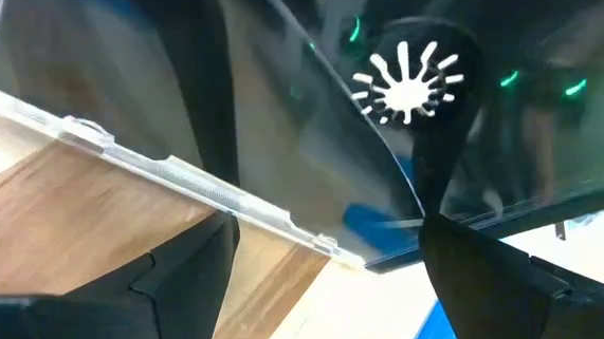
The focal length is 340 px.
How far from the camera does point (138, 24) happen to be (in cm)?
7.8

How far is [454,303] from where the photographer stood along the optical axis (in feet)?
0.28

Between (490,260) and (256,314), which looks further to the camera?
(256,314)

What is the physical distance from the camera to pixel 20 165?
7.1cm

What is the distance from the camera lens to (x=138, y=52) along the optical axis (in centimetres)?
8.0

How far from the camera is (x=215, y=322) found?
8.9 cm

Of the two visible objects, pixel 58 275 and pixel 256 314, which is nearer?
pixel 58 275

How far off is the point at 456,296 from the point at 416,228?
0.104ft

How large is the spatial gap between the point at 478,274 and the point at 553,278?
15mm

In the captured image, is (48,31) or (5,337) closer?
(5,337)

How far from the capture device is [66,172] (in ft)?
0.25

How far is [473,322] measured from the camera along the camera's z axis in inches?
3.11

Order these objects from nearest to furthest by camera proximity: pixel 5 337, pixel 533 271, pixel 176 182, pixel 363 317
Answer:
pixel 5 337, pixel 533 271, pixel 176 182, pixel 363 317

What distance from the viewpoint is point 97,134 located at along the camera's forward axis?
81 mm

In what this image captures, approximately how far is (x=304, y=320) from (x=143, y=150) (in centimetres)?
7.3

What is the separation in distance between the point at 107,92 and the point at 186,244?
0.04m

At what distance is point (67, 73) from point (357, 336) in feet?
0.40

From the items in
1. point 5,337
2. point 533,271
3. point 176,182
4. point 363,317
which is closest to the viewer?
point 5,337

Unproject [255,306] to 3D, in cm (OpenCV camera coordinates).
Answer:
(-1.4, 4.1, 10.2)

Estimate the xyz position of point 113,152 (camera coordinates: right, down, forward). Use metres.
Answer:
(-0.046, -0.004, 0.083)

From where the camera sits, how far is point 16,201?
0.07 metres

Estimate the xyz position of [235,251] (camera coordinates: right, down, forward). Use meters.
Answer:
(-0.019, 0.024, 0.100)

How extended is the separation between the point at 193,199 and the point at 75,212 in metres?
0.03
